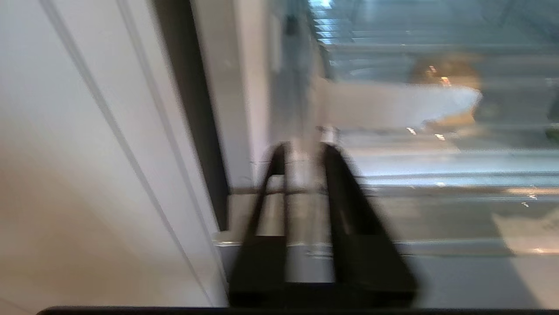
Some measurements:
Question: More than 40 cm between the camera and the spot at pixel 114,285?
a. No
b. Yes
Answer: b. Yes

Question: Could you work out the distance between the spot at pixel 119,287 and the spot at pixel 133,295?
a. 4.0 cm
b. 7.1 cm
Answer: a. 4.0 cm

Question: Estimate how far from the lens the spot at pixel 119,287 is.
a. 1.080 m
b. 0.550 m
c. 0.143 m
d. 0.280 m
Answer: b. 0.550 m

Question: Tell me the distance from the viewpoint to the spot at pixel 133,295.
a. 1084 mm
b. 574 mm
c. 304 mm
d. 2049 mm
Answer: b. 574 mm

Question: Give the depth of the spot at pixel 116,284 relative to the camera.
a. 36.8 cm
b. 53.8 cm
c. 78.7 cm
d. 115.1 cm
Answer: b. 53.8 cm

